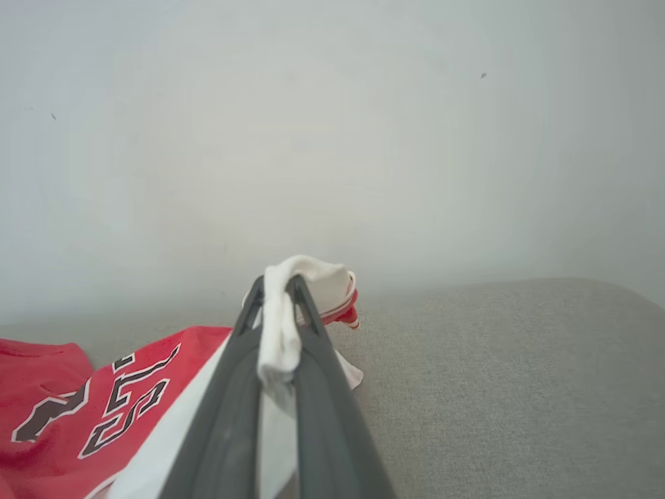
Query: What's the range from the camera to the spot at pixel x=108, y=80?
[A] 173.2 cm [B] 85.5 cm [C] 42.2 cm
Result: C
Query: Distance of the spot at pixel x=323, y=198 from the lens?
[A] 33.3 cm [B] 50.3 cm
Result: B
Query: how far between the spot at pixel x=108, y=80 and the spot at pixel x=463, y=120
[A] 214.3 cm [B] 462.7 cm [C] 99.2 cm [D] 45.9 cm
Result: D
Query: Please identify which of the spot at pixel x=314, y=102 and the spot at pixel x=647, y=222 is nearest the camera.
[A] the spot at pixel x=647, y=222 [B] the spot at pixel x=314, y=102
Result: B
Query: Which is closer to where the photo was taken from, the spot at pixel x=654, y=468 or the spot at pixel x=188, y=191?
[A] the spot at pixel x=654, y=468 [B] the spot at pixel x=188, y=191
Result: A
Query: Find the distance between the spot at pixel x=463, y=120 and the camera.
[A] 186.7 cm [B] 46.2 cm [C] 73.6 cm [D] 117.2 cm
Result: B
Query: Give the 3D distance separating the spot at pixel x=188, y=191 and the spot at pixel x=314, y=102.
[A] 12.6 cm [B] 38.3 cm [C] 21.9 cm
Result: C
